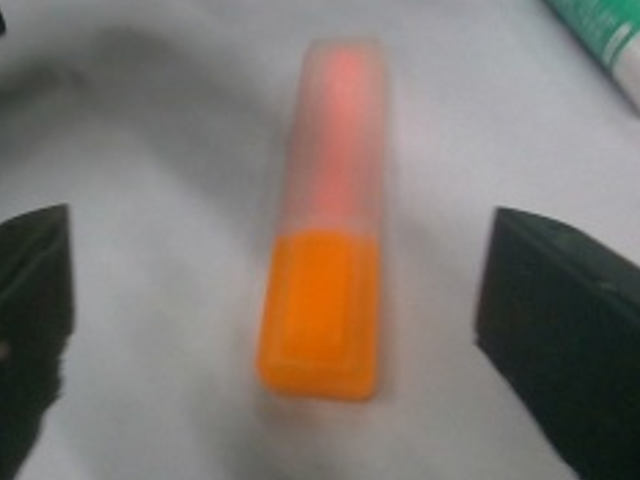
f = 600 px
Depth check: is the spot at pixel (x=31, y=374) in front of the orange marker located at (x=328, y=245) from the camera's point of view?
yep

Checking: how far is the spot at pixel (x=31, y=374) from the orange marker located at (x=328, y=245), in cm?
8.5cm

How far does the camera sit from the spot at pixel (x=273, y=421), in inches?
5.5in

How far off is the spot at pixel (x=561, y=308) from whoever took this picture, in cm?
8.3cm

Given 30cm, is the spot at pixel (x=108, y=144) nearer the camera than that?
yep

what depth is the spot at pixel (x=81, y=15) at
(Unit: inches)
9.5in

